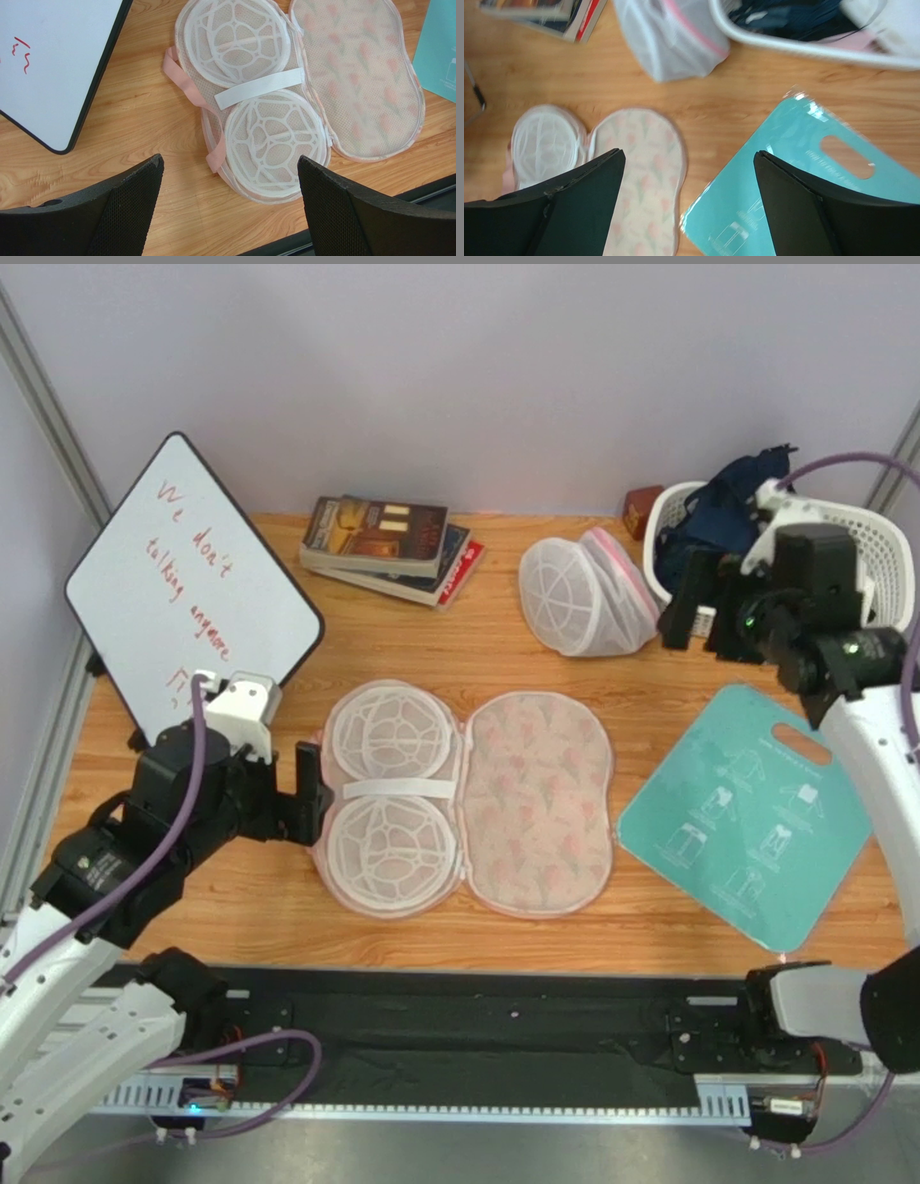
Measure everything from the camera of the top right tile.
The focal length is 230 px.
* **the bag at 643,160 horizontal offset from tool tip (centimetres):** left by 8.3
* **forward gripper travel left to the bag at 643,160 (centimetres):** 14.0
